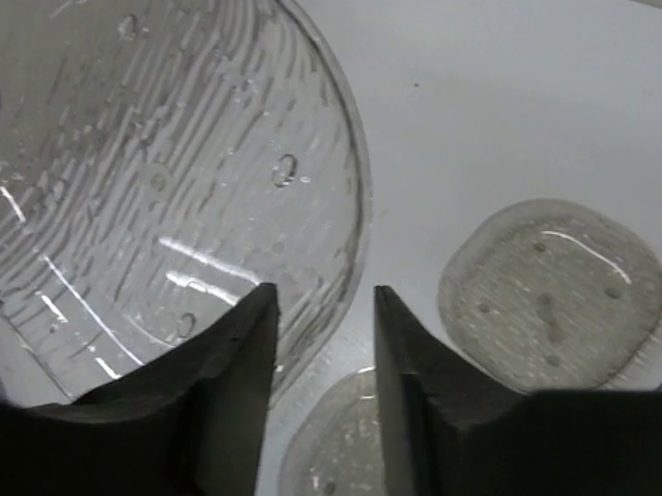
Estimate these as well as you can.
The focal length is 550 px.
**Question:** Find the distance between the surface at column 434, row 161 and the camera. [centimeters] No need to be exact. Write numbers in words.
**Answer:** Fifty centimetres

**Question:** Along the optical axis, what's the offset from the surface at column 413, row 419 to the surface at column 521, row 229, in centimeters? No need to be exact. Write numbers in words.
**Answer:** Thirty-seven centimetres

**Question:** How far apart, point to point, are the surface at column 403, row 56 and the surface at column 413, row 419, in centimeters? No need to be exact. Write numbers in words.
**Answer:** Fifty-seven centimetres

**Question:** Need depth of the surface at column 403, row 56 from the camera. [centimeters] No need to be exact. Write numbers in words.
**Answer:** Fifty-nine centimetres

